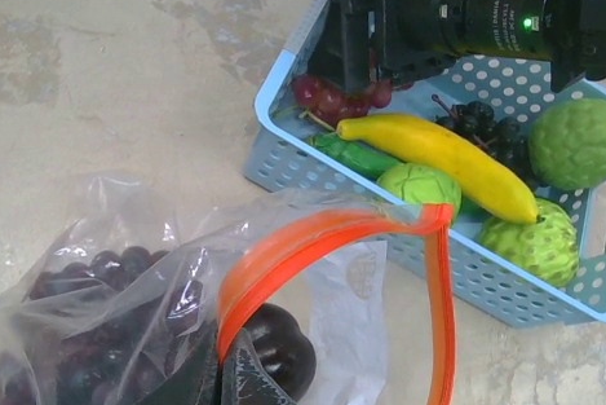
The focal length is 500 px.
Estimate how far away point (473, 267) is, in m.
0.363
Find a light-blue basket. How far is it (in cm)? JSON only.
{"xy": [489, 282], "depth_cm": 36.9}
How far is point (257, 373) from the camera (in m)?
0.110
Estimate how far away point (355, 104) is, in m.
0.393
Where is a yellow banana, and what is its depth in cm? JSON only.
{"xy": [411, 139], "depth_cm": 39.4}
